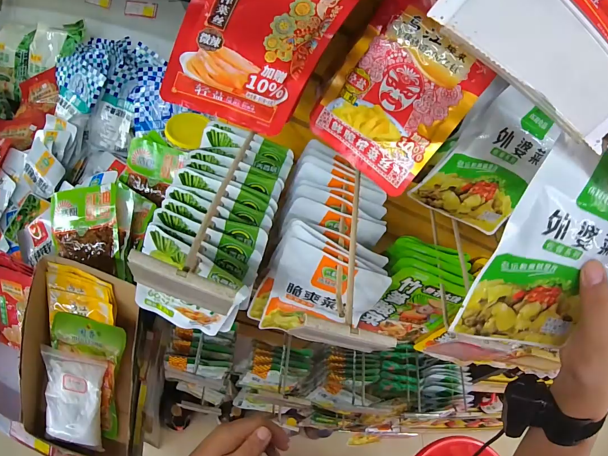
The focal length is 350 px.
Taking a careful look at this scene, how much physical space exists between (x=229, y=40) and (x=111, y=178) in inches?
18.80

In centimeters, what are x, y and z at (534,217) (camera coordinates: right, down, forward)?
(12.8, -0.8, 16.3)

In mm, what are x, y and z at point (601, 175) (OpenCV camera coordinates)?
(167, -34, 144)

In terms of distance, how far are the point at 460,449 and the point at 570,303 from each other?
43.19 inches

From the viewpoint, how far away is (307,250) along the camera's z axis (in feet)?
1.114

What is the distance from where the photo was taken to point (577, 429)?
0.189 metres

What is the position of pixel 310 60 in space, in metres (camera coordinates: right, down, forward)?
(-0.002, -0.126, 0.242)

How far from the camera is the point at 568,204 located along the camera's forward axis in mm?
156

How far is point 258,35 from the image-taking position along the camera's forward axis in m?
0.224

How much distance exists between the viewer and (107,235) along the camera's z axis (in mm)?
504

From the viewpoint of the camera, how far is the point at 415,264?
37.3 cm

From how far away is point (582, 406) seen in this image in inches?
7.25

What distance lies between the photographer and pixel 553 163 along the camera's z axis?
14.3 cm

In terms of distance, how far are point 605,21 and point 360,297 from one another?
324mm

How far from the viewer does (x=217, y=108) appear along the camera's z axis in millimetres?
277

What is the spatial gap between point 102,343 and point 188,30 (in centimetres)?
44.4
